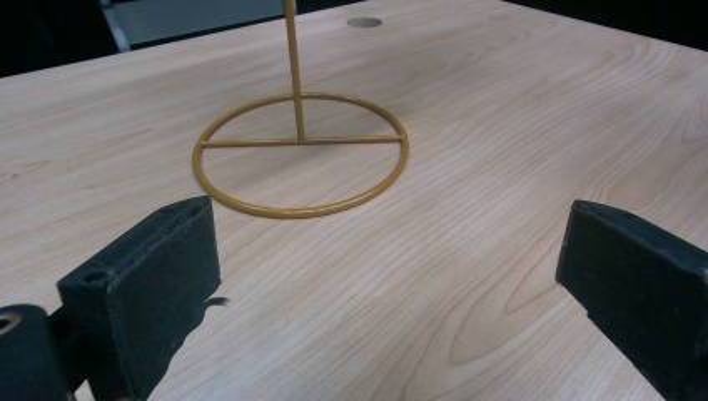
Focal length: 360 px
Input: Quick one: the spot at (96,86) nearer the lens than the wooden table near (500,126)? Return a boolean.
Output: False
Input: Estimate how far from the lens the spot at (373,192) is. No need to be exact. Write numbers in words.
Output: Twenty-three centimetres.
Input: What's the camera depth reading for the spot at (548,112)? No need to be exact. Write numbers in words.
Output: Thirty-two centimetres.
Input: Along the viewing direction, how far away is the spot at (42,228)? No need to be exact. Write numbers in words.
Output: Twenty-one centimetres.
